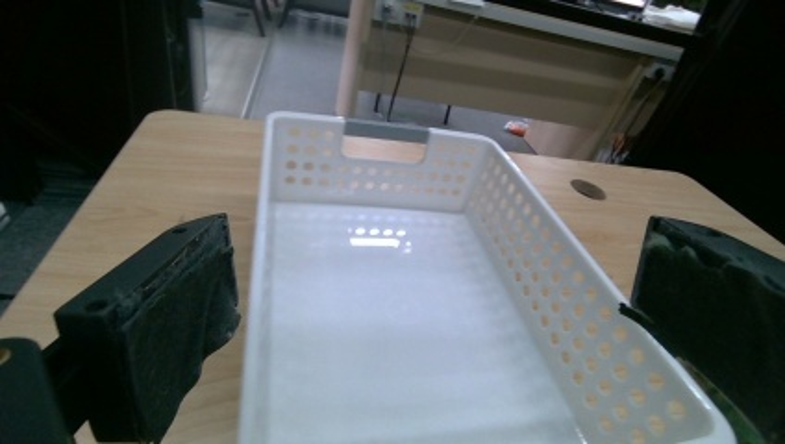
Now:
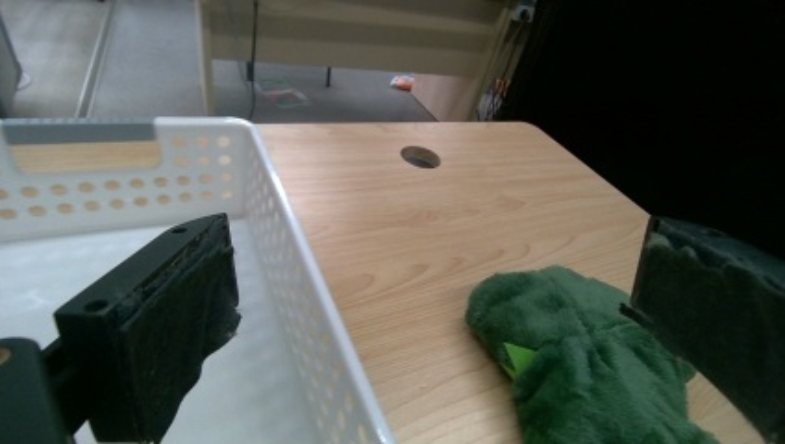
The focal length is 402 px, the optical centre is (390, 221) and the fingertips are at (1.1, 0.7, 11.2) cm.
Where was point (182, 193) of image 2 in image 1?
[426, 186]
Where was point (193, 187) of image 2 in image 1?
[435, 183]
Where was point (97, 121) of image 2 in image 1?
[389, 124]
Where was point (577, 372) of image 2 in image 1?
out of view
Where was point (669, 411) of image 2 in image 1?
out of view
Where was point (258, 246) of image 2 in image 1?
[484, 235]
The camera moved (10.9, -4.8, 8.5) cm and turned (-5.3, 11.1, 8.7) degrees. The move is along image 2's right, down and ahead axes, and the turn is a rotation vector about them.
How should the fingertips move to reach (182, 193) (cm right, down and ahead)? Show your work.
In image 1: (426, 186)
Lens distortion: small
With the camera's turn undone = (426, 186) rotated by (5.3, -11.1, -8.7) degrees = (339, 149)
Parallax in x = 339 − 182 = 157 px
Pixels from centre = 339 − 390 = -51 px
Depth = (focal length × move right − pixels from centre × move ahead) ÷ parallax = (402 × 10.9 − (-51) × 8.5) ÷ 157 = (4381.8 − (-433.5)) ÷ 157 = 4815.3 ÷ 157 = 30.7 cm
Right of the camera ≈ -16.1 cm
Down from the camera ≈ -2.1 cm
Offset = (right, down, depth) − fingertips = (-16.1, -2.1, 30.7) − (1.1, 0.7, 11.2) = (-17.2, -2.8, 19.5) cm
Is that point where the fingertips would close? no
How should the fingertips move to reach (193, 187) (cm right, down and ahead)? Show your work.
In image 1: (435, 183)
Lens distortion: small
With the camera's turn undone = (435, 183) rotated by (5.3, -11.1, -8.7) degrees = (348, 145)
Parallax in x = 348 − 193 = 155 px
Pixels from centre = 348 − 390 = -42 px
Depth = (focal length × move right − pixels from centre × move ahead) ÷ parallax = (402 × 10.9 − (-42) × 8.5) ÷ 155 = (4381.8 − (-357)) ÷ 155 = 4738.8 ÷ 155 = 30.6 cm
Right of the camera = (x − centre x) × depth ÷ focal length = (193 − 390) × 30.6 ÷ 402 = -15.0 cm
Down from the camera = (y − centre y) × depth ÷ focal length = (187 − 221) × 30.6 ÷ 402 = -2.6 cm
Offset = (right, down, depth) − fingertips = (-15.0, -2.6, 30.6) − (1.1, 0.7, 11.2) = (-16.1, -3.3, 19.4) cm
Is that point where the fingertips would close? no
